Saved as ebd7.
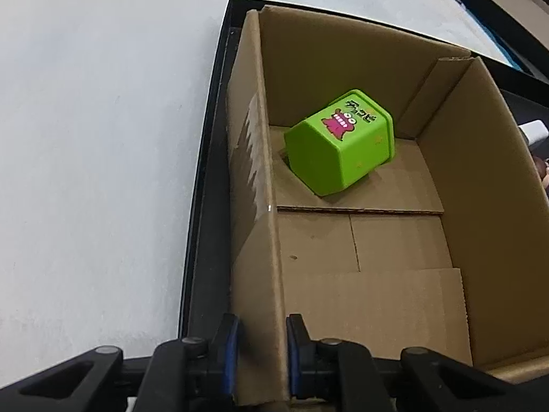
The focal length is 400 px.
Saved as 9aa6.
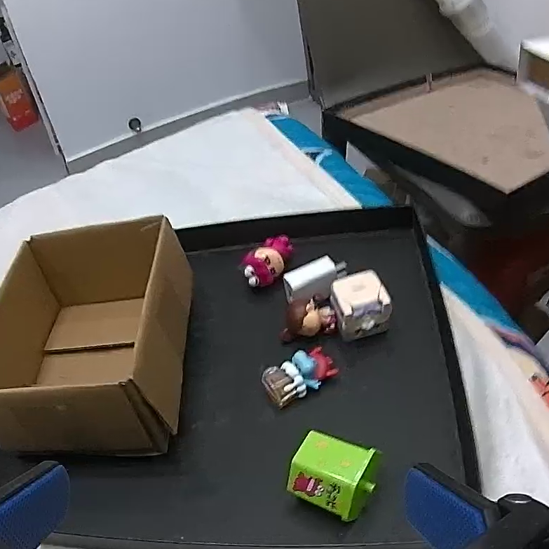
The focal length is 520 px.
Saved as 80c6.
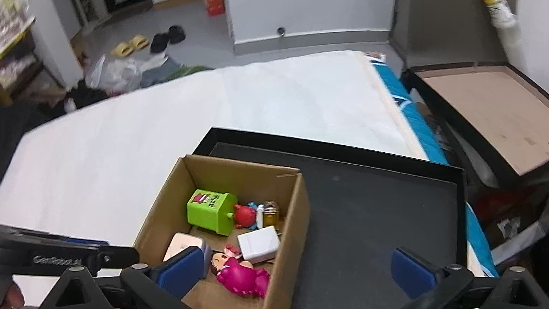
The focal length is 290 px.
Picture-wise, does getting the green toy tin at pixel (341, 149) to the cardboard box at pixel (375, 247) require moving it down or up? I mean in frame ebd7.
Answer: down
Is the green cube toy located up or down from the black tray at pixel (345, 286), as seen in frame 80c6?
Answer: up
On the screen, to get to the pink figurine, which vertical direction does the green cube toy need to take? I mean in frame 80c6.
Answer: down
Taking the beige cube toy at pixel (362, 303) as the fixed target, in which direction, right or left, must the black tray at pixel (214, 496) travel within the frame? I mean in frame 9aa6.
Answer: right
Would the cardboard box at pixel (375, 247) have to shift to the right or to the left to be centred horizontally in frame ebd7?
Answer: left
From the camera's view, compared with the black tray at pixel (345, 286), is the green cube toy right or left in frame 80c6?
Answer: left
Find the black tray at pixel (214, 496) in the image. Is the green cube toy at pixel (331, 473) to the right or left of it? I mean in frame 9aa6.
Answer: right
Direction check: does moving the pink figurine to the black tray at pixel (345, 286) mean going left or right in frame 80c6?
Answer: right
